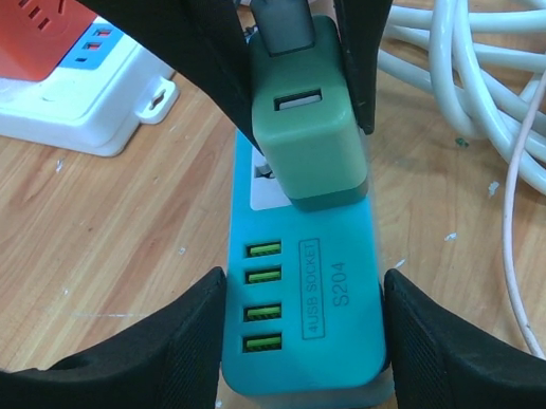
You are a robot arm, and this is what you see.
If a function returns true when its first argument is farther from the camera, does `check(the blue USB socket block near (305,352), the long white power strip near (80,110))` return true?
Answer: no
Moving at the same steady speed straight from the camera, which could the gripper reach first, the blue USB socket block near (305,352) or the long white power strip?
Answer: the blue USB socket block
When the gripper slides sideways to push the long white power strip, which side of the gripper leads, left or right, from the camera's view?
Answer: left
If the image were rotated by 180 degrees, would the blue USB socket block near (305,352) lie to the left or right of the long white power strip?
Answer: left
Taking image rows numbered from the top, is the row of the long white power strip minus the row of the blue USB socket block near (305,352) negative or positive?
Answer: negative
